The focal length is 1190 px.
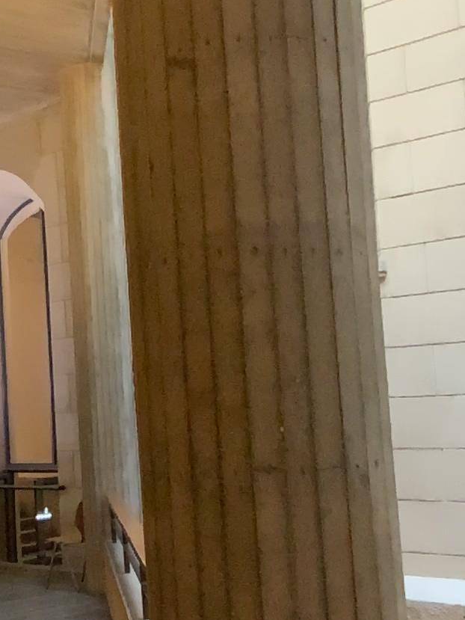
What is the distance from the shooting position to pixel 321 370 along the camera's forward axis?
7.82 ft

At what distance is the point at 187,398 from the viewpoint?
94.8 inches

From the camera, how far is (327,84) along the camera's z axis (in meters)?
2.45

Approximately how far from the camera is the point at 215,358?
2363 mm

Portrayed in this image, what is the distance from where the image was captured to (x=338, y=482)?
2374 mm

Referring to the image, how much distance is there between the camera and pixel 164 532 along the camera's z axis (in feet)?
7.98

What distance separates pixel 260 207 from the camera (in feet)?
7.75

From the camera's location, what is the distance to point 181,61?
2.44 meters

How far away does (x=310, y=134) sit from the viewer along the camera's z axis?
2419 mm
